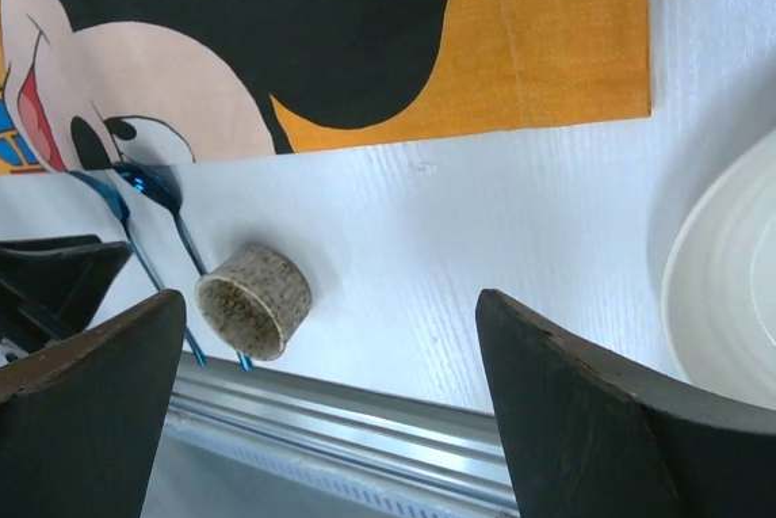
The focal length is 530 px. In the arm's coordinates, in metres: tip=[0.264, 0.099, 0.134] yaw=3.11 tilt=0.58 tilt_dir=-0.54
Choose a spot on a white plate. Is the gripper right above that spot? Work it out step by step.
White plate: pixel (719, 273)
Going straight down, the gripper lands at: (465, 137)
Gap right in the image ≈ 0.111 m
Gap up in the image ≈ -0.031 m
Image right, in the arm's axes = (cos(yaw), sin(yaw)) = (cos(3.11), sin(3.11)) = (-1.000, 0.032)
Image up, in the arm's axes = (-sin(yaw), cos(yaw)) = (-0.032, -1.000)
Move = gap right * image right + gap up * image up = 0.111 * (-1.000, 0.032) + (-0.031) * (-0.032, -1.000) = (-0.110, 0.035) m
New position = tip + move = (0.264, 0.099) + (-0.110, 0.035) = (0.154, 0.134) m
Length of the move = sqrt((-0.110)^2 + 0.035^2) = 0.115 m
Lined up (within 0.02 m)? 0.115 >= 0.02, so no
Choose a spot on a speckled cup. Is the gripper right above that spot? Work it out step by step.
Speckled cup: pixel (253, 324)
Going straight down, the gripper lands at: (465, 137)
Gap right in the image ≈ -0.126 m
Gap up in the image ≈ -0.172 m
Image right, in the arm's axes = (cos(yaw), sin(yaw)) = (cos(3.11), sin(3.11)) = (-1.000, 0.032)
Image up, in the arm's axes = (-sin(yaw), cos(yaw)) = (-0.032, -1.000)
Move = gap right * image right + gap up * image up = -0.126 * (-1.000, 0.032) + (-0.172) * (-0.032, -1.000) = (0.132, 0.168) m
New position = tip + move = (0.264, 0.099) + (0.132, 0.168) = (0.396, 0.267) m
Length of the move = sqrt(0.132^2 + 0.168^2) = 0.214 m
Lined up (within 0.02 m)? 0.214 >= 0.02, so no
